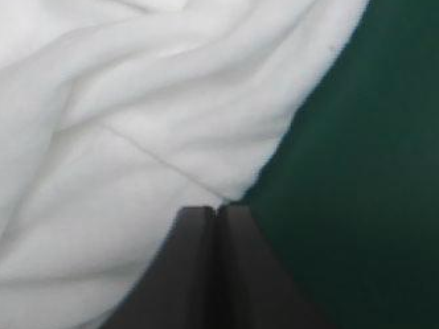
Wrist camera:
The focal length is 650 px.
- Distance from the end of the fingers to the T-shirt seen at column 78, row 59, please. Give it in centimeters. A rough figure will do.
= 5
